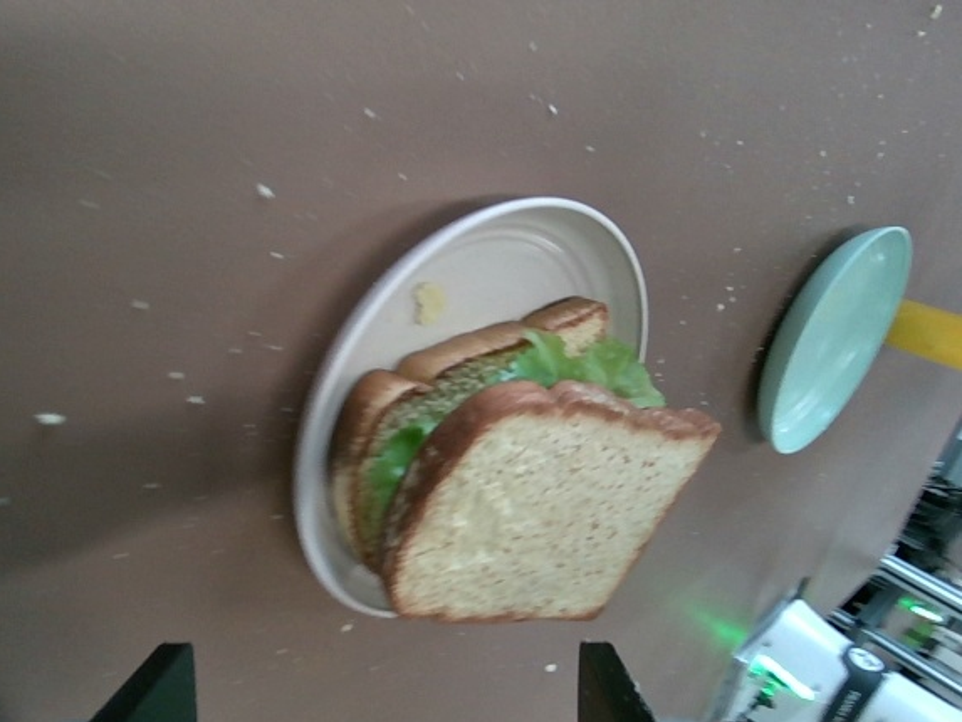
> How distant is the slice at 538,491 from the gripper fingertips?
Something like 102 millimeters.
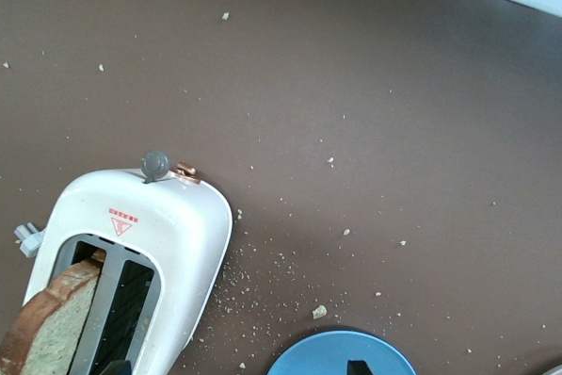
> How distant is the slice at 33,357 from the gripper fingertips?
Something like 165 millimeters.
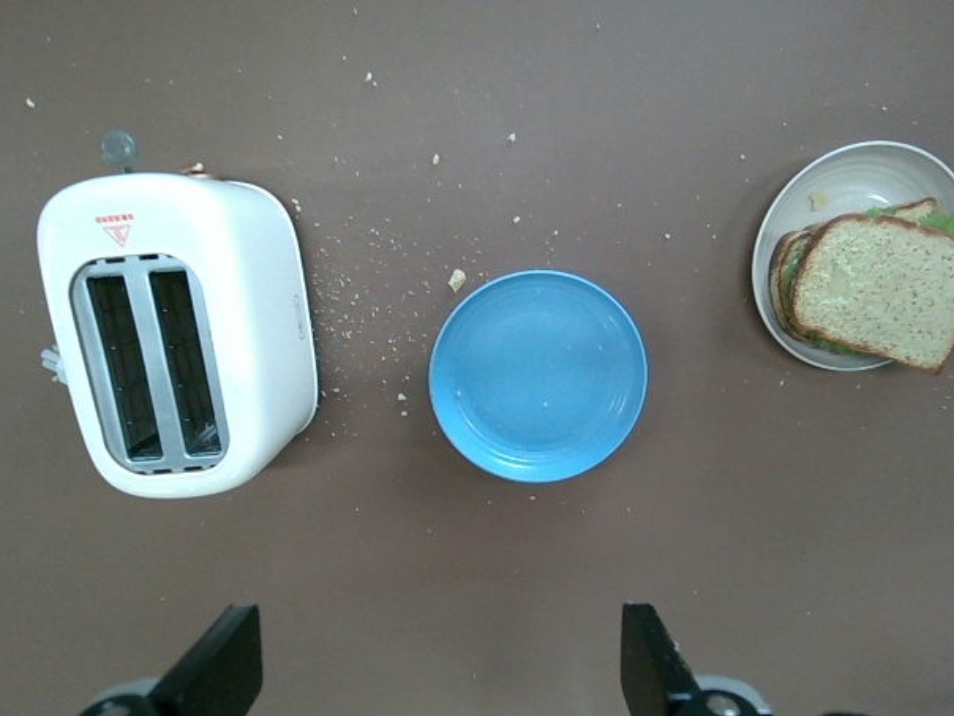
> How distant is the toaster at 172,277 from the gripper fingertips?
Something like 348 millimeters.
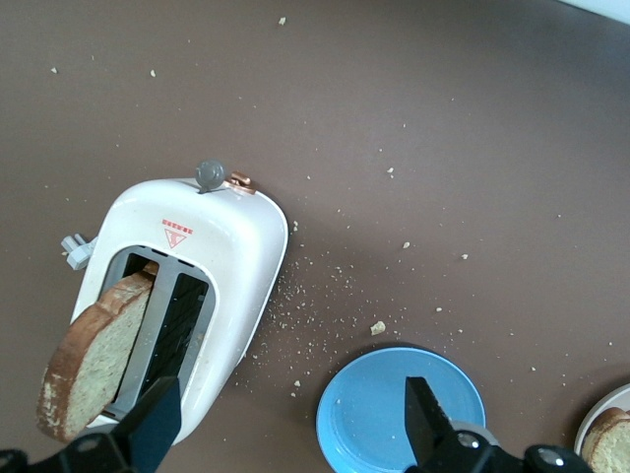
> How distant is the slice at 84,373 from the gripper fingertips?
Something like 163 millimeters.
